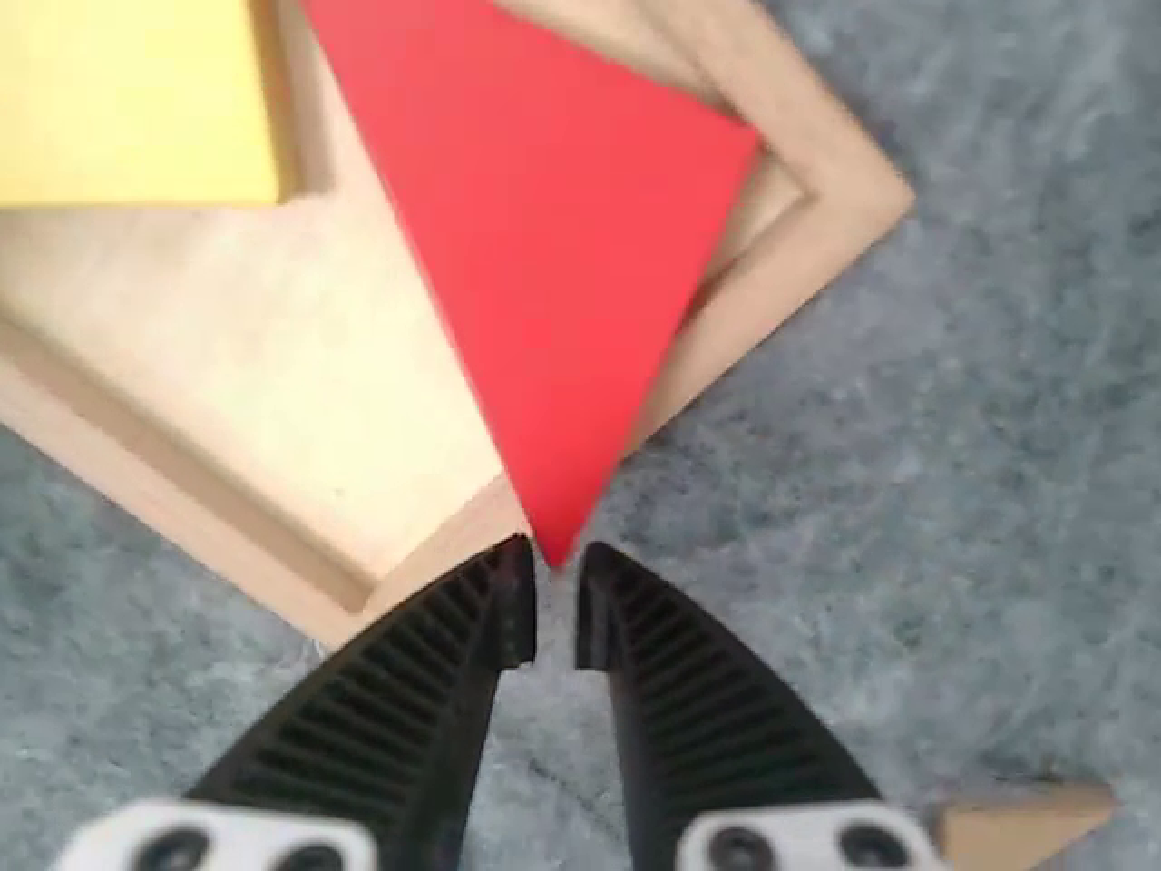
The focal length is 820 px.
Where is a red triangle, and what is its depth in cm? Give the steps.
Location: (563, 189)
Opposite edges: (428, 284), (757, 141)
Apparent size = √((757 − 428)² + (284 − 141)²) = 359 px
Physical size ≈ 5.1 cm
Distance = focal length × physical size / apparent size = 820 × 5.1 / 359 = 11.6 cm
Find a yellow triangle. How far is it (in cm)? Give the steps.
Location: (1018, 835)
Opposite edges: (944, 845), (1108, 817)
Apparent size = √((1108 − 944)² + (845 − 817)²) = 166 px
Physical size ≈ 3.3 cm
Distance = focal length × physical size / apparent size = 820 × 3.3 / 166 = 16.3 cm
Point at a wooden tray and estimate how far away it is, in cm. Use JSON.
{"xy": [243, 372], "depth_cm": 13.4}
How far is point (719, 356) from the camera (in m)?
0.125
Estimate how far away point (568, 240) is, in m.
0.118
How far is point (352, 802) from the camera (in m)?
0.078
